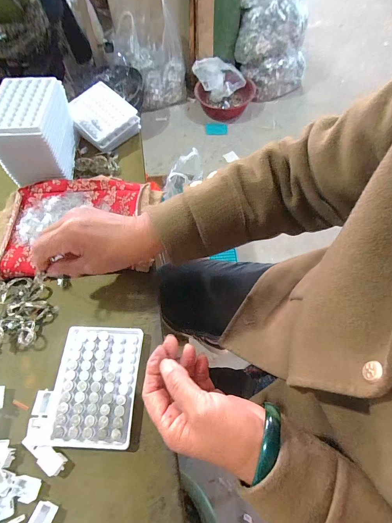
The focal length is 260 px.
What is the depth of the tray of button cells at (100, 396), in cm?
30.6
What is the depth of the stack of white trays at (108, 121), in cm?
48.3
